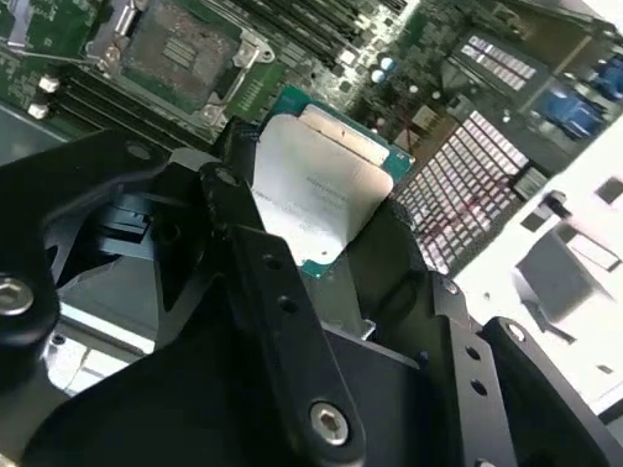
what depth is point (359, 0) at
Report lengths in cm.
roughly 29.1cm

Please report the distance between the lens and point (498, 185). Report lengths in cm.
roughly 23.0cm

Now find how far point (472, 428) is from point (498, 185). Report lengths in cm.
roughly 17.1cm

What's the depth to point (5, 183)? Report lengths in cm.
roughly 7.8cm

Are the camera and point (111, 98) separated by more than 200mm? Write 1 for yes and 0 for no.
1

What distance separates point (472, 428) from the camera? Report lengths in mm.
roughly 79mm

